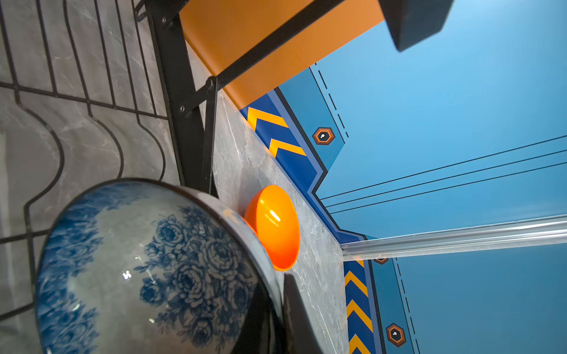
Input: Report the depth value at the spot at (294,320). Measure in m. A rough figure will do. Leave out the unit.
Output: 0.07
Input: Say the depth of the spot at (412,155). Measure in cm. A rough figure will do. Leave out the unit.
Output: 43
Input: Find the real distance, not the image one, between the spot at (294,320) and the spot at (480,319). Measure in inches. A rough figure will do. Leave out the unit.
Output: 27
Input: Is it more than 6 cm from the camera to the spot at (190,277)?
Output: yes
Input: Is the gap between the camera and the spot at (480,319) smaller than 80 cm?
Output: yes
